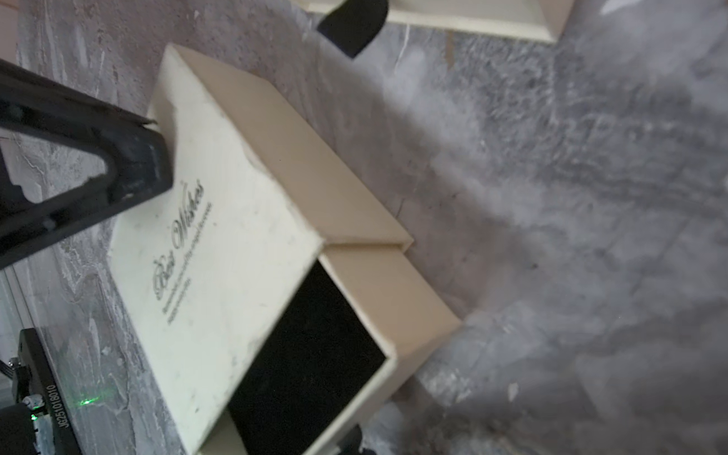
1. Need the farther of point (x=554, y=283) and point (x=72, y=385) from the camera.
point (x=72, y=385)
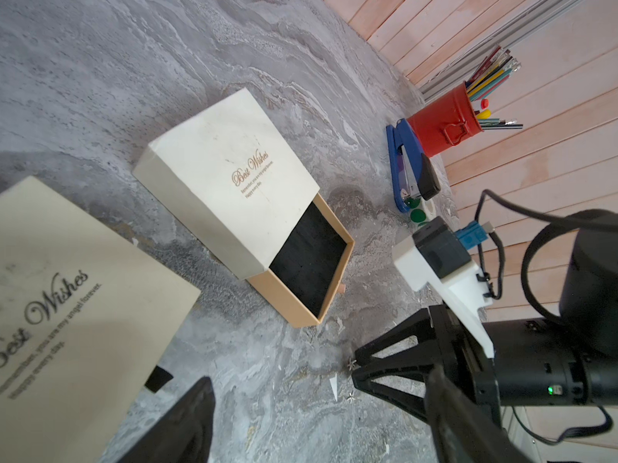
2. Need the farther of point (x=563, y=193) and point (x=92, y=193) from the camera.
point (x=563, y=193)
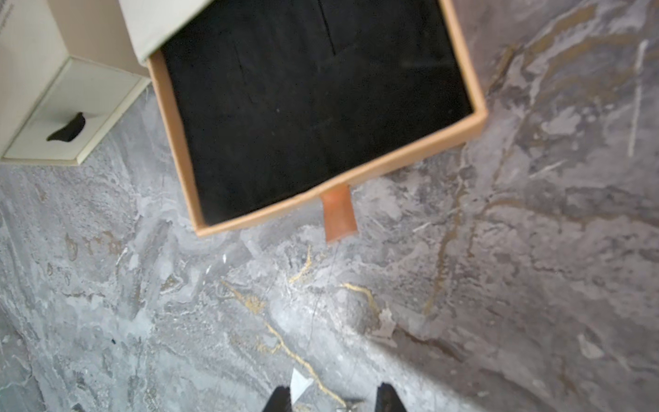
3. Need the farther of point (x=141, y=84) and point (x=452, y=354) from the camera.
point (x=141, y=84)
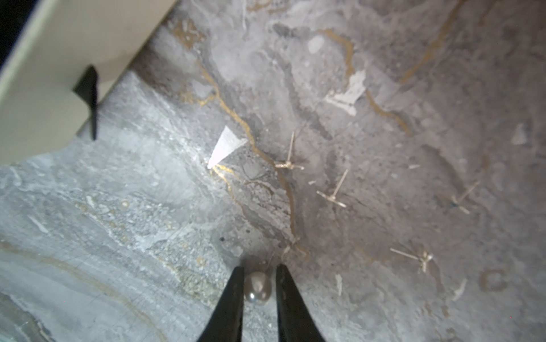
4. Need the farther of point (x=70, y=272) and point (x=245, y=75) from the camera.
point (x=70, y=272)
